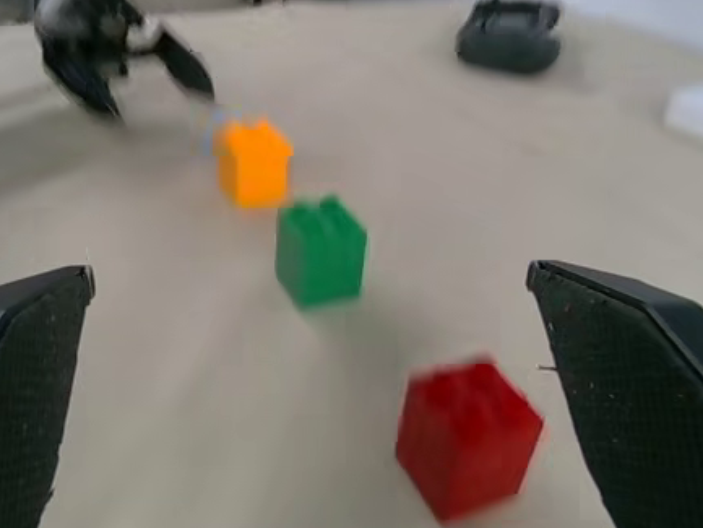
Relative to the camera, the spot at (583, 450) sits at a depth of 4 in.
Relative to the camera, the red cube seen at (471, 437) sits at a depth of 8 in.
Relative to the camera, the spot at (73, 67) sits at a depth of 15 in.
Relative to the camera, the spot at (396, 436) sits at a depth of 9 in.
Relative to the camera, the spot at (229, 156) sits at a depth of 14 in.
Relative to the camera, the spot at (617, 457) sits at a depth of 3 in.
